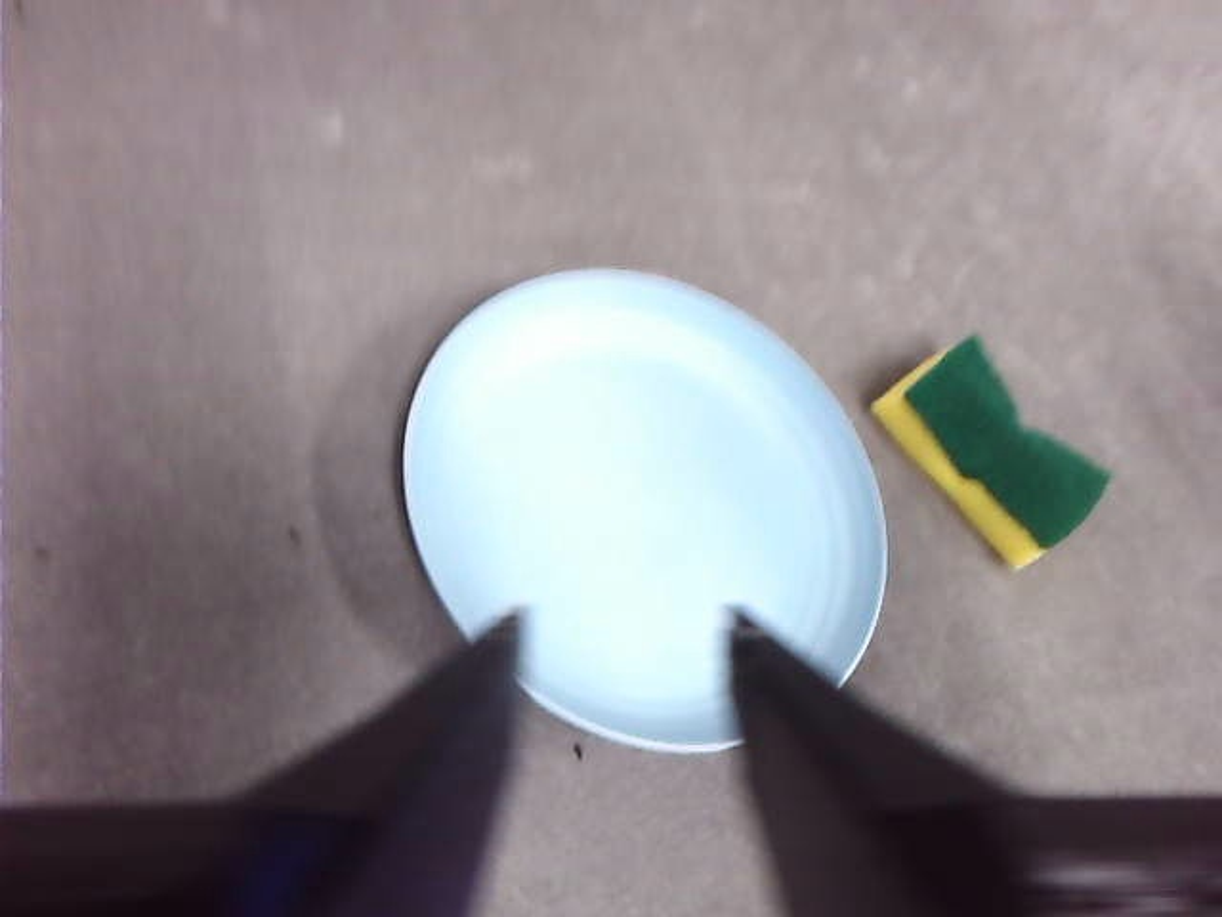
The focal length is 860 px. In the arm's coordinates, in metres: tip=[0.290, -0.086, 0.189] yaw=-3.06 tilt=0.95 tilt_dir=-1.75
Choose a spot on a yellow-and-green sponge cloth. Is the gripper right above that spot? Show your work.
Yellow-and-green sponge cloth: pixel (1020, 486)
Spot straight below the gripper: (435, 824)
Offset right in the picture ≈ 0.256 m
Offset up in the picture ≈ 0.157 m
Picture right, in the arm's axes = (cos(yaw), sin(yaw)) = (cos(-3.06), sin(-3.06)) = (-0.997, -0.082)
Picture up, in the arm's axes = (-sin(yaw), cos(yaw)) = (0.082, -0.997)
Move = offset right · picture right + offset up · picture up = 0.256 · (-0.997, -0.082) + 0.157 · (0.082, -0.997) = (-0.242, -0.178) m
Target = tip + move = (0.290, -0.086) + (-0.242, -0.178) = (0.048, -0.264) m
Length of the move = √((-0.242)² + (-0.178)²) = 0.300 m
Lined up (within 0.02 m)? 0.300 ≥ 0.02, so no
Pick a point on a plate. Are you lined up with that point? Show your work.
Plate: pixel (631, 467)
Spot straight below the gripper: (435, 824)
Offset right in the picture ≈ 0.065 m
Offset up in the picture ≈ 0.140 m
Picture right, in the arm's axes = (cos(yaw), sin(yaw)) = (cos(-3.06), sin(-3.06)) = (-0.997, -0.082)
Picture up, in the arm's axes = (-sin(yaw), cos(yaw)) = (0.082, -0.997)
Move = offset right · picture right + offset up · picture up = 0.065 · (-0.997, -0.082) + 0.140 · (0.082, -0.997) = (-0.053, -0.145) m
Target = tip + move = (0.290, -0.086) + (-0.053, -0.145) = (0.237, -0.231) m
Length of the move = √((-0.053)² + (-0.145)²) = 0.154 m
Lined up (within 0.02 m)? 0.154 ≥ 0.02, so no
